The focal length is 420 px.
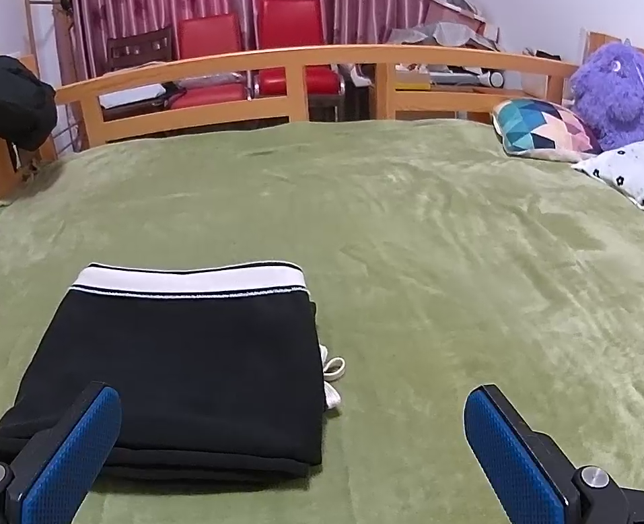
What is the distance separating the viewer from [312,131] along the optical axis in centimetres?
114.8

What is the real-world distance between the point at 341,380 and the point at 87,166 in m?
1.023

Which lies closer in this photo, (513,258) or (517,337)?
(517,337)

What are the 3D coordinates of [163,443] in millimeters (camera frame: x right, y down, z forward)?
(-128, 149, 301)

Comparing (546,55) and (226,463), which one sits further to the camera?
(546,55)

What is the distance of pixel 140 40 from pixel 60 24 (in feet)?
2.051

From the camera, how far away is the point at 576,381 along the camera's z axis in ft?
1.292

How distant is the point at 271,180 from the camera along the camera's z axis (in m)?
0.891

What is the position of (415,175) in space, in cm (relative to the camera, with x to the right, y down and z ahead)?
(20.8, -19.0, 89.1)

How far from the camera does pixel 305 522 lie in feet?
0.957

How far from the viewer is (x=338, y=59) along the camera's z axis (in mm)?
1118

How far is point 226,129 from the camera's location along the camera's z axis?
1210mm

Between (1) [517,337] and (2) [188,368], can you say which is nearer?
(2) [188,368]

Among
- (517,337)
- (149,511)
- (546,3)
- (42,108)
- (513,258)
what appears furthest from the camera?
(546,3)

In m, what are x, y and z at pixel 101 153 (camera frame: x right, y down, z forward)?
(-0.662, -0.332, 1.103)

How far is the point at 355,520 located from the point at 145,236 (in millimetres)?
599

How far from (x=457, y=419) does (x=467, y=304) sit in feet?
0.620

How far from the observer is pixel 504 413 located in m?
0.094

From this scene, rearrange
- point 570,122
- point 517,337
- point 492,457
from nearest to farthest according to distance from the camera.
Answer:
point 492,457 → point 517,337 → point 570,122

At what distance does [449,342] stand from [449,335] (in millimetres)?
14

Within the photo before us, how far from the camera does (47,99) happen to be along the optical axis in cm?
87.3

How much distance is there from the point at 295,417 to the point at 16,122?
0.980 meters

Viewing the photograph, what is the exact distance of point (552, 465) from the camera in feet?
0.240
